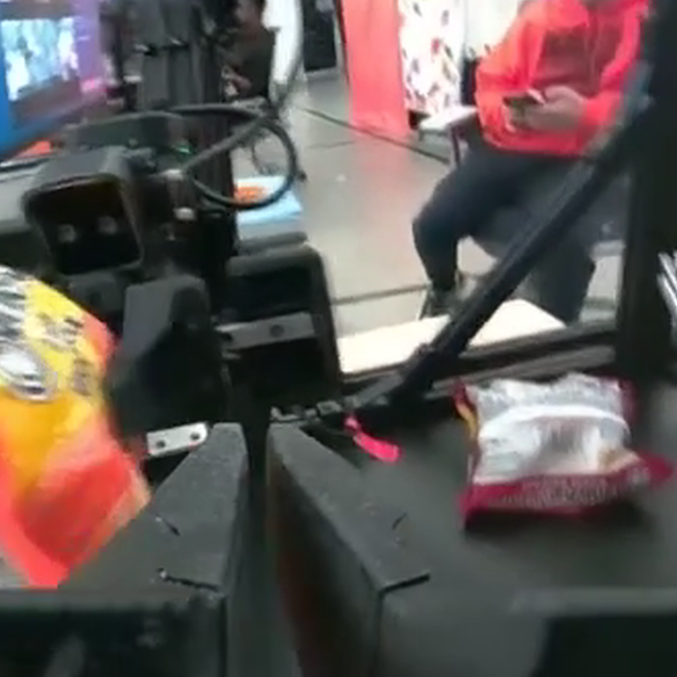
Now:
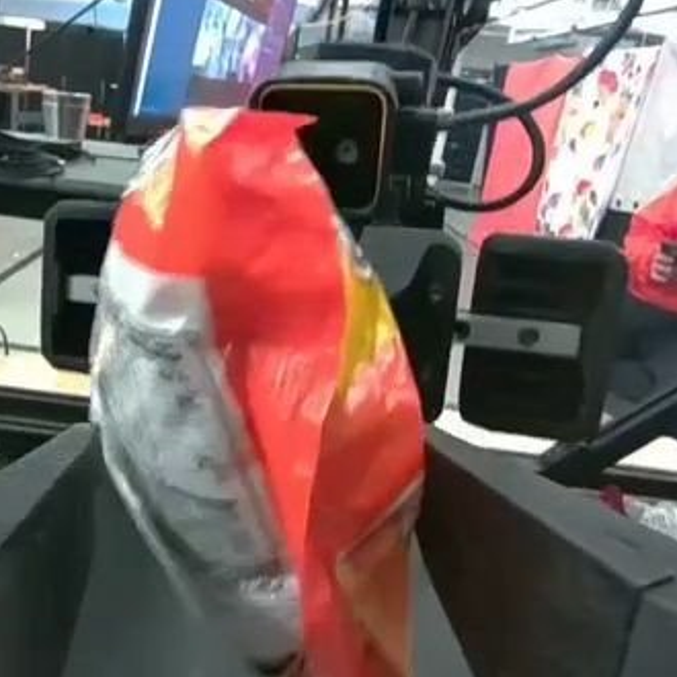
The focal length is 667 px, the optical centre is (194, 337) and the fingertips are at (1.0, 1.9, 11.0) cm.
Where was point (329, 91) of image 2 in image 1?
[78, 186]
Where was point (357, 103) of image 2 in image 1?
[101, 190]
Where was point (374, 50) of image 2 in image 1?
[121, 124]
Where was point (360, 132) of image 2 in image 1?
[110, 210]
